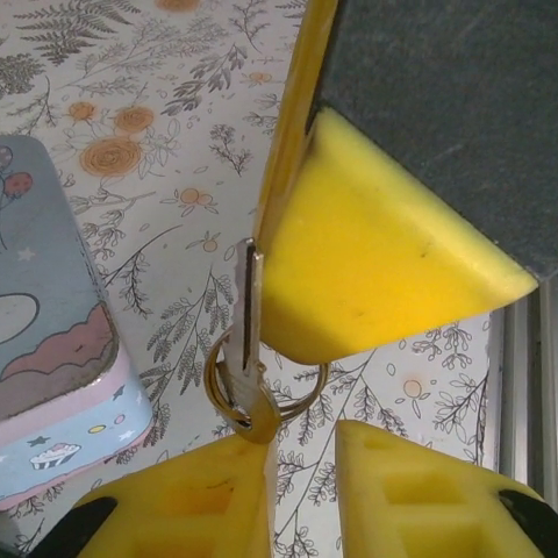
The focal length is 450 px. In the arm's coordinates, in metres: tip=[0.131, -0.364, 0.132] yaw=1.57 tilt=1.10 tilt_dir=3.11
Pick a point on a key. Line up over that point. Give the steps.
Key: at (252, 291)
Going straight down, the gripper lands at: (306, 445)
Offset right in the image ≈ -0.011 m
Offset up in the image ≈ 0.009 m
Image right, in the arm's axes = (cos(yaw), sin(yaw)) = (cos(1.57), sin(1.57)) = (0.001, 1.000)
Image up, in the arm's axes = (-sin(yaw), cos(yaw)) = (-1.000, 0.001)
Move = offset right × image right + offset up × image up = -0.011 × (0.001, 1.000) + 0.009 × (-1.000, 0.001) = (-0.009, -0.011) m
Goal = tip + move = (0.131, -0.364) + (-0.009, -0.011) = (0.122, -0.375) m
Length of the move = √((-0.009)² + (-0.011)²) = 0.014 m
Lined up already (within 0.02 m)? 0.014 < 0.02, so yes
